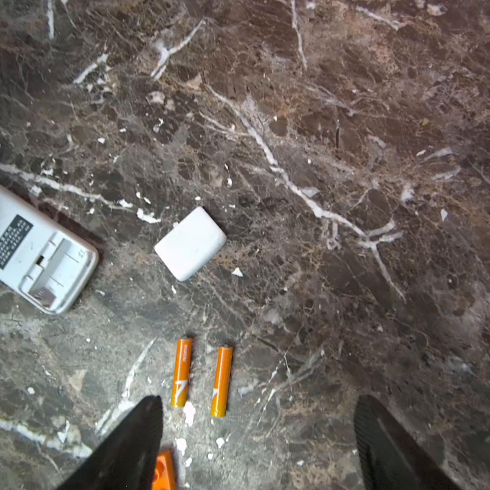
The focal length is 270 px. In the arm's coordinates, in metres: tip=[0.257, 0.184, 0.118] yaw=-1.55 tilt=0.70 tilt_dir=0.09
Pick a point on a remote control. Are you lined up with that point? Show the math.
Remote control: at (23, 250)
Spot straight below the gripper: (261, 365)
Offset right in the image ≈ -0.178 m
Offset up in the image ≈ 0.079 m
Image right, in the arm's axes = (cos(yaw), sin(yaw)) = (cos(-1.55), sin(-1.55)) = (0.021, -1.000)
Image up, in the arm's axes = (-sin(yaw), cos(yaw)) = (1.000, 0.021)
Move = offset right × image right + offset up × image up = -0.178 × (0.021, -1.000) + 0.079 × (1.000, 0.021) = (0.075, 0.180) m
New position = tip + move = (0.257, 0.184) + (0.075, 0.180) = (0.332, 0.364) m
Length of the move = √(0.075² + 0.180²) = 0.195 m
Lined up (within 0.02 m)? 0.195 ≥ 0.02, so no
